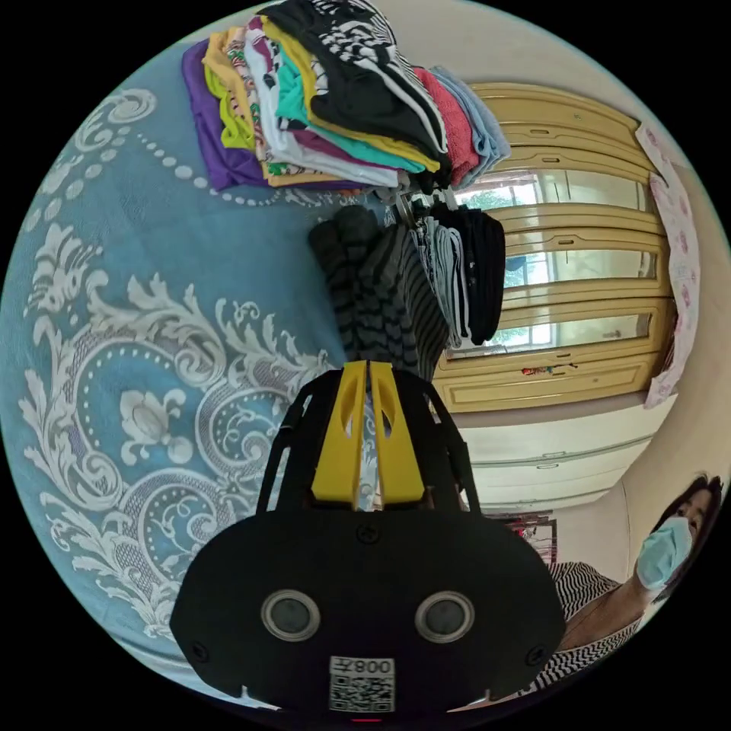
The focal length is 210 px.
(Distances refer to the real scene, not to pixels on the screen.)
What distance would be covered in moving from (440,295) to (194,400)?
69.8cm

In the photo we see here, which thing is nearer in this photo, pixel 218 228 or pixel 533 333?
pixel 218 228

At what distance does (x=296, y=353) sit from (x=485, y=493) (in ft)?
9.792

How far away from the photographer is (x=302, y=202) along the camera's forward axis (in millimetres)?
282

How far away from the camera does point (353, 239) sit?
0.289 meters

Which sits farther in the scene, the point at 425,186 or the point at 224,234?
the point at 425,186

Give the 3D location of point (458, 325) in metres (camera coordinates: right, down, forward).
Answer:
(0.313, -0.165, 0.702)

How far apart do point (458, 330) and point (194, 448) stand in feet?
2.529

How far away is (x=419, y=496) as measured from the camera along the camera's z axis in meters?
0.062

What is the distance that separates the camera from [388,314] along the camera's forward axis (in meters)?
0.295

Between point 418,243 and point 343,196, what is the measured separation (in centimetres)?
27.4

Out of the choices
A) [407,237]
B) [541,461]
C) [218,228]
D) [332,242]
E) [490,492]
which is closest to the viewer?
[218,228]

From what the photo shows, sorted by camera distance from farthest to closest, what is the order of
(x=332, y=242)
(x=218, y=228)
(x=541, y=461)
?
(x=541, y=461) → (x=332, y=242) → (x=218, y=228)

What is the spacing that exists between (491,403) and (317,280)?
66.41 inches

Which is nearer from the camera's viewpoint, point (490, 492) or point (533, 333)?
point (533, 333)

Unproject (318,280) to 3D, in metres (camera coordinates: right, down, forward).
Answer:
(-0.079, -0.143, 0.310)

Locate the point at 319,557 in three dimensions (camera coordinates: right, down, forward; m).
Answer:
(-0.013, 0.046, 0.041)

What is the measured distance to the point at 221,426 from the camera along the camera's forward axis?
163mm

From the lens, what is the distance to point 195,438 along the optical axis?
0.455 ft

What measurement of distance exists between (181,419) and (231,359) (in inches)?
2.89

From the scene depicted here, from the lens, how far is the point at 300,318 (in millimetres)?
272

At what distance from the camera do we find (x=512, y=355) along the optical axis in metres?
1.219

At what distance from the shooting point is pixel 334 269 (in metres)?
0.297
